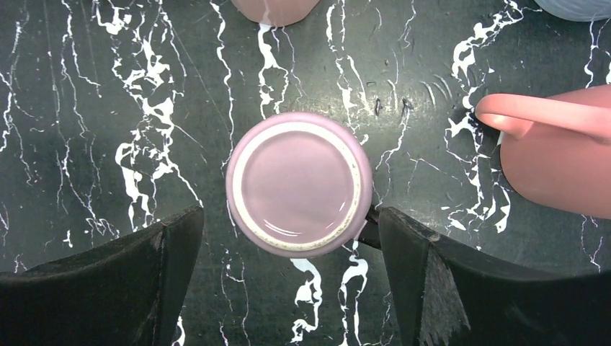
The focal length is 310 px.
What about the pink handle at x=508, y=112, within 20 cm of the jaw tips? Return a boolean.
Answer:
True
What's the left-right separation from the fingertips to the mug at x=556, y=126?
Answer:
14.2 cm right.
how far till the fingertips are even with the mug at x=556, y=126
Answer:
4.2 cm.
